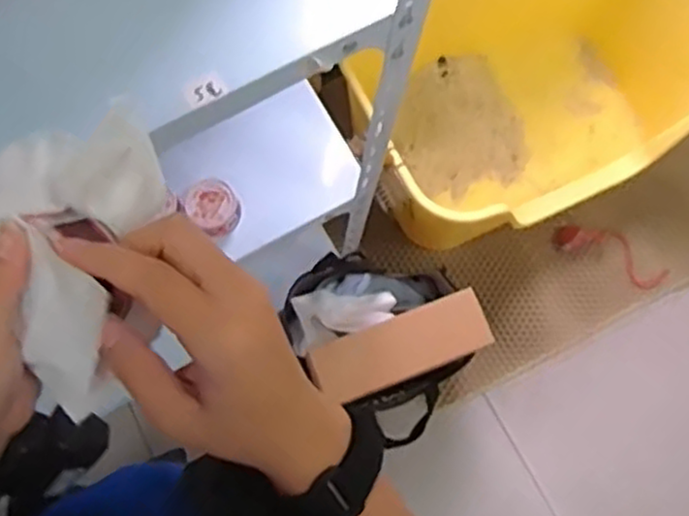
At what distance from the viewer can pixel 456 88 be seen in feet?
4.793

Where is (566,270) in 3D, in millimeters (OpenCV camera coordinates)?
(423, 23, 1420)

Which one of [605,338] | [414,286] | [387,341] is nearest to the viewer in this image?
[387,341]

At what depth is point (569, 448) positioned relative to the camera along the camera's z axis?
1373 millimetres

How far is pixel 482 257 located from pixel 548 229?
0.141m

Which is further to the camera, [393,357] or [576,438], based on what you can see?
[576,438]

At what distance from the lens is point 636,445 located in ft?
4.521

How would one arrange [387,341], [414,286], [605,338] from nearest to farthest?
1. [387,341]
2. [414,286]
3. [605,338]

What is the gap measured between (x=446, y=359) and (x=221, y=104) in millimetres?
630

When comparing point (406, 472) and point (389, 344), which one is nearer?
point (389, 344)

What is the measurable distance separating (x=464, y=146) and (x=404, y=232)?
0.229 metres

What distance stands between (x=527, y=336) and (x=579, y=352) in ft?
0.335

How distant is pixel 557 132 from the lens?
1538mm

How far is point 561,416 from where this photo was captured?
1.381 metres

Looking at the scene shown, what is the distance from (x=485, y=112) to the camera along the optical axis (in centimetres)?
146.4

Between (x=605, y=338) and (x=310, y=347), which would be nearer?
(x=310, y=347)

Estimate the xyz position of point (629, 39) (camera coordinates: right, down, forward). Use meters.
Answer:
(0.537, -0.413, 1.406)

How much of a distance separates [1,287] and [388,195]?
33.29 inches

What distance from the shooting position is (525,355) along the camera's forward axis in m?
1.401

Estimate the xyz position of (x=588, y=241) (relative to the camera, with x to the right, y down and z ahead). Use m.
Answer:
(0.468, -0.033, 1.429)

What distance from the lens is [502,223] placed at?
1.418 meters

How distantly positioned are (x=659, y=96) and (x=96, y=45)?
1.103 m

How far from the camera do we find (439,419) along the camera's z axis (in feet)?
4.506
